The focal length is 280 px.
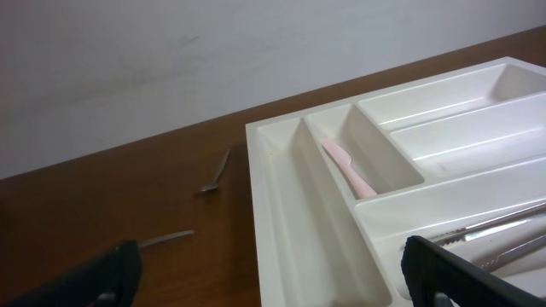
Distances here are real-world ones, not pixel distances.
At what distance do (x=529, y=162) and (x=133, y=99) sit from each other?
629 mm

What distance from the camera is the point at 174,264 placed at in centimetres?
31.1

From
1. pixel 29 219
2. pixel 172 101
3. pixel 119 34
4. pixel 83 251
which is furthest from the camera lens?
pixel 172 101

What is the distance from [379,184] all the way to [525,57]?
1.520 ft

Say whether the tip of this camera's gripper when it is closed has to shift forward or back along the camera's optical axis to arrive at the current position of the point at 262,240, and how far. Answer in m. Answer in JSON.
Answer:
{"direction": "forward", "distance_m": 0.146}

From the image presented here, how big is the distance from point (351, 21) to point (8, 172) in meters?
0.804

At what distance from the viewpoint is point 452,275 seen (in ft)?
0.230

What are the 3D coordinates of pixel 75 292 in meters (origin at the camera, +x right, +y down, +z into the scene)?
(-0.047, 0.033, 0.065)

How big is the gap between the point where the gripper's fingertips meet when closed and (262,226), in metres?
0.166

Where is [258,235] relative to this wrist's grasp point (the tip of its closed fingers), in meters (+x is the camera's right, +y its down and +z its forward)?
(-0.014, 0.039, 0.151)

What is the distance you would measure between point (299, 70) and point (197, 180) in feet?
1.078

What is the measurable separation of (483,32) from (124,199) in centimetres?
82.4

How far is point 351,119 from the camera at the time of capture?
422 mm

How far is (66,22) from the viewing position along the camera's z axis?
483mm

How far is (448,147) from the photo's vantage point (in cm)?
37.6

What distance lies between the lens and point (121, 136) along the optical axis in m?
0.603

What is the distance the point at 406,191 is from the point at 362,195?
0.079 meters

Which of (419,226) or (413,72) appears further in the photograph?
(413,72)

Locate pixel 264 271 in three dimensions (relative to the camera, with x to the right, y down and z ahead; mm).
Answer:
(-7, 89, 210)

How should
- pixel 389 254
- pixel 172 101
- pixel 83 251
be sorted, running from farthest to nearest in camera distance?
1. pixel 172 101
2. pixel 83 251
3. pixel 389 254

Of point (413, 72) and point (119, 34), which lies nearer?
point (119, 34)

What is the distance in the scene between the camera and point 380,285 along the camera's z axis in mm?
206

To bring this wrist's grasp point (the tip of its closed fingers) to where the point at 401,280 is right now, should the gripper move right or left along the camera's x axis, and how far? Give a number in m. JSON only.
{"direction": "right", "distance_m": 0.115}

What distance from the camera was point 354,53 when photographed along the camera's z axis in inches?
23.76

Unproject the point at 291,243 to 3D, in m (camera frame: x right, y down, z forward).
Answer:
(0.018, 0.097, 0.303)

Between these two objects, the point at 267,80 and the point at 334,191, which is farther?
the point at 267,80

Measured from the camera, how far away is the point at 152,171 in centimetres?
49.0
